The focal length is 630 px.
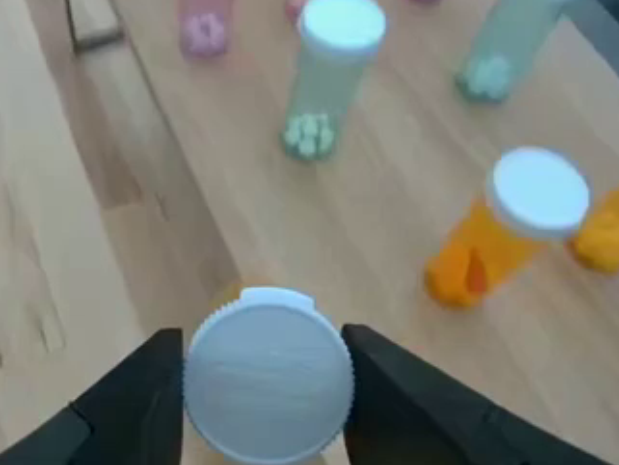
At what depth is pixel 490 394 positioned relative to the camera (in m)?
0.214

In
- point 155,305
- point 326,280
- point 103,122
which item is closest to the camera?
point 326,280

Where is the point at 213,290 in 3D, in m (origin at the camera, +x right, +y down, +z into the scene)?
(-0.059, 0.035, 0.373)

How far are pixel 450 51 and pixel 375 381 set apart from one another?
23.4 cm

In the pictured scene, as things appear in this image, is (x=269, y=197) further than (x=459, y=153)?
No

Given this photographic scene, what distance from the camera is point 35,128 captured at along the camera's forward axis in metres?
0.409

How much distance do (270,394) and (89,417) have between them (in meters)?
0.032

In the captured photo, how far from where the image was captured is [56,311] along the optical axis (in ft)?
1.139

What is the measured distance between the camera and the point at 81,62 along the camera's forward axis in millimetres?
444

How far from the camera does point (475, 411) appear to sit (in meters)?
0.077

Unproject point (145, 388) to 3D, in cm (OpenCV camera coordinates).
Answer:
(-2.1, 2.0, 7.7)

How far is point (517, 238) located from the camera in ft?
0.601

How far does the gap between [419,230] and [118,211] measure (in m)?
0.218

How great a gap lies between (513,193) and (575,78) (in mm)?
141

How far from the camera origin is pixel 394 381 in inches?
3.31

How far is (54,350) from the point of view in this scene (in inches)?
13.23

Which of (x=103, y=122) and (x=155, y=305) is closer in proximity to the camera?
(x=155, y=305)

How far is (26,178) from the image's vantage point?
1.272ft

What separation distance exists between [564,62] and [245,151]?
151 millimetres

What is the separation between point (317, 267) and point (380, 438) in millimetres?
142

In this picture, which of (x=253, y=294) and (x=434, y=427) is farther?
(x=253, y=294)

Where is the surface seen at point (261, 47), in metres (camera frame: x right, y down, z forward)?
(-0.022, -0.081, 0.276)

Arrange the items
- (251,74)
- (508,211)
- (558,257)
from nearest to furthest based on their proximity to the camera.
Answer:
(508,211)
(558,257)
(251,74)
